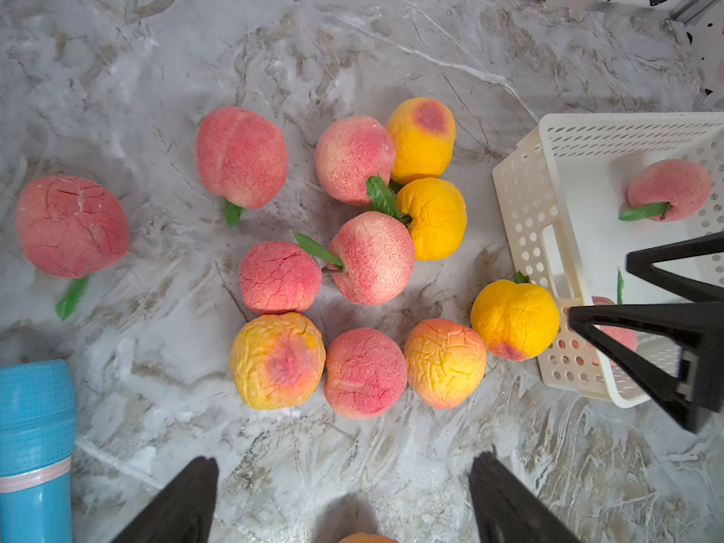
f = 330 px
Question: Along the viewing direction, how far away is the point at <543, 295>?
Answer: 300 millimetres

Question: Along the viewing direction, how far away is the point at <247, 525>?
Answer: 247 millimetres

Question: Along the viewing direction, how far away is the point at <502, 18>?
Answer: 454 millimetres

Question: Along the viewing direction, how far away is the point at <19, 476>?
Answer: 178 millimetres

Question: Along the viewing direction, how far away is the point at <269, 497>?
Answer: 256 millimetres

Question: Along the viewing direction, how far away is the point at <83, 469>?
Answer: 219 millimetres

